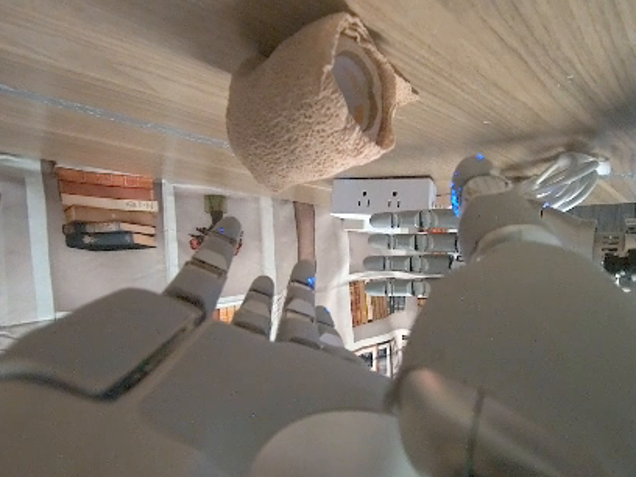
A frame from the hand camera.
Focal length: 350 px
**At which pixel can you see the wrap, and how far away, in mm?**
(307, 114), 151 millimeters

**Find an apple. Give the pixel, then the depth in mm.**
I can't answer that: there isn't an apple in the photo.

